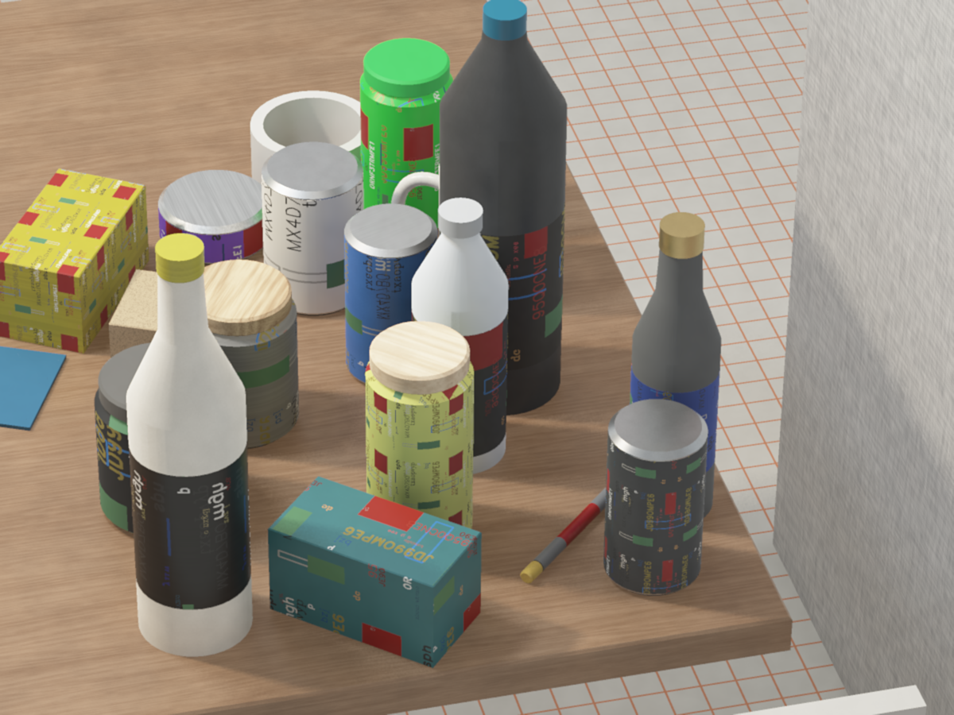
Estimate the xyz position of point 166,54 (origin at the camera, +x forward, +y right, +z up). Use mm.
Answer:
(3237, -252, 246)

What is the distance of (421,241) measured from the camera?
280.7cm

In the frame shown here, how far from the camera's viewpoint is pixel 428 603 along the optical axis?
2590mm

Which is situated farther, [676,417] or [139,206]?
[139,206]

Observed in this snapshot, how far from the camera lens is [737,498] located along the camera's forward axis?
12.901ft

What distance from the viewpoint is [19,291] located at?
2887 mm

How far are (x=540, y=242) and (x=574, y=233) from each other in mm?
267

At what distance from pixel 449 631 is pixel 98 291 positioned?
0.442 m

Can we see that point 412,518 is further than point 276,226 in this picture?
No

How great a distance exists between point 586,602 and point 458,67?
68.2 cm

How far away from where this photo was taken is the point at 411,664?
262.4cm

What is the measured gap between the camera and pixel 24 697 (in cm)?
259.4

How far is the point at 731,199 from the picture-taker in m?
4.361

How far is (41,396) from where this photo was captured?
112.36 inches

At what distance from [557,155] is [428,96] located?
24.1cm

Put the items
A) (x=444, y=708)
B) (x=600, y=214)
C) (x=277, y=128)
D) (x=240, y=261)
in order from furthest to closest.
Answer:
(x=600, y=214), (x=444, y=708), (x=277, y=128), (x=240, y=261)

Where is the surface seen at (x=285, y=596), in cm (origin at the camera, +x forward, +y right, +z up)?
(265.3, -12.7, -15.9)
